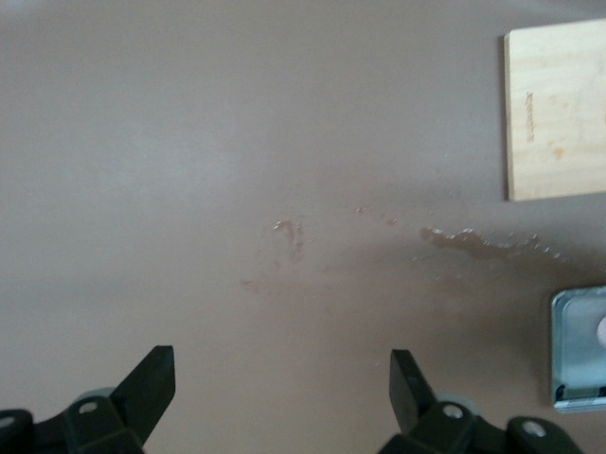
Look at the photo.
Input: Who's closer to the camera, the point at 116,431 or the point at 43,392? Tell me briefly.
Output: The point at 116,431, I think.
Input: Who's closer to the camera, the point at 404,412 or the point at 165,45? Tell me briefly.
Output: The point at 404,412, I think.
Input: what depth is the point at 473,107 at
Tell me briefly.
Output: Maybe 538 millimetres.
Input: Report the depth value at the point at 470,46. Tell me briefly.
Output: Close to 526 millimetres.
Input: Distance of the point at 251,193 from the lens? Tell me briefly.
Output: Roughly 554 millimetres from the viewpoint.
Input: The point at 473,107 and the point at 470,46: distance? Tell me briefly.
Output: ~85 millimetres
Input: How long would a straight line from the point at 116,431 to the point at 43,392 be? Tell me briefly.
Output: Roughly 666 millimetres in a straight line.
